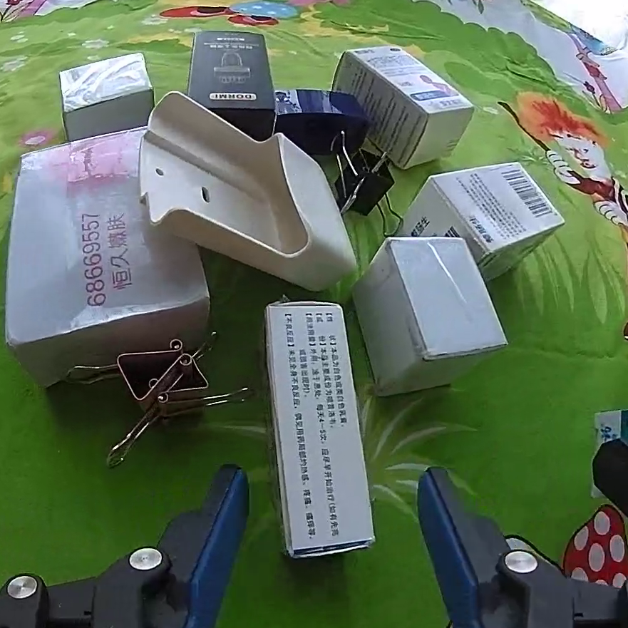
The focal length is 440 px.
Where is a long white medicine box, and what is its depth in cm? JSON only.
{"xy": [318, 428], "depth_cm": 11.8}
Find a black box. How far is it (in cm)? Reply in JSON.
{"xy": [229, 71], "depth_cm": 16.5}
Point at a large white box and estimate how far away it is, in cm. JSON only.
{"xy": [100, 253], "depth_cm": 12.0}
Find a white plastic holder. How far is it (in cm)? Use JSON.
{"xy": [243, 196], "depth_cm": 15.9}
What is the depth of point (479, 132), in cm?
25.8
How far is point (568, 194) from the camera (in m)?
0.260
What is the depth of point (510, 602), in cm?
6.8
